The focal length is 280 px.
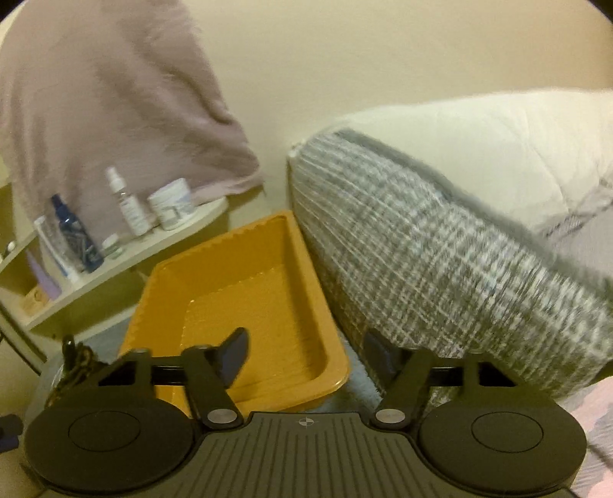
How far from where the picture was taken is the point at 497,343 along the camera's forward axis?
4.95 inches

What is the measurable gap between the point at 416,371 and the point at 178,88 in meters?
0.443

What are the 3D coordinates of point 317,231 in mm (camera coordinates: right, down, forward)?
(11, -33, 281)

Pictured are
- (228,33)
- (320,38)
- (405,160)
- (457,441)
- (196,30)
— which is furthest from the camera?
(320,38)

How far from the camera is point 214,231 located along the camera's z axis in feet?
1.519

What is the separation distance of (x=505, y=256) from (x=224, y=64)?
1.528ft

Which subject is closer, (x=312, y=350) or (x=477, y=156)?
(x=312, y=350)

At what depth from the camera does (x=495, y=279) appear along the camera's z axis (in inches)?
5.26

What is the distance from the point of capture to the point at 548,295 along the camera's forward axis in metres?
0.106

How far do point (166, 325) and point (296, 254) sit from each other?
18.7 cm

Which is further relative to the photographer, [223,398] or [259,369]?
[259,369]

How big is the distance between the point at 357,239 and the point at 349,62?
1.263 ft

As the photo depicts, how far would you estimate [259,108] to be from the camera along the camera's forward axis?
42.1 centimetres

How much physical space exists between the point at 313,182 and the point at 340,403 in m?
0.208

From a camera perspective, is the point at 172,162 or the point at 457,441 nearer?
the point at 457,441

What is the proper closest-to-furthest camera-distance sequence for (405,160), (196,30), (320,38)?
(405,160) → (196,30) → (320,38)

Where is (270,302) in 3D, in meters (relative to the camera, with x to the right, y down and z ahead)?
(-0.042, 0.044, 0.331)

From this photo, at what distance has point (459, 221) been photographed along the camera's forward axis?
168mm

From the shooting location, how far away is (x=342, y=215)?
24.3 centimetres

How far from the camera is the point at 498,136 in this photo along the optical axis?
1.079 feet

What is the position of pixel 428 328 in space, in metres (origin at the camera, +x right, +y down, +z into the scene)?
(0.078, 0.041, 0.169)

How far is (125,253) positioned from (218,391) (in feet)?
1.396

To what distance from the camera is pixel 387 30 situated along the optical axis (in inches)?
15.04
